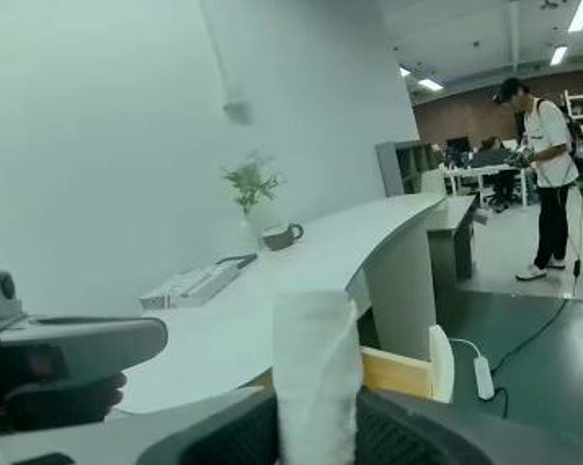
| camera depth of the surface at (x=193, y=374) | 28.4 centimeters. |
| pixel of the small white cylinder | (x=319, y=392) |
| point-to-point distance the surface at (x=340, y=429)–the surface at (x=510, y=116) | 618.4 centimeters. |
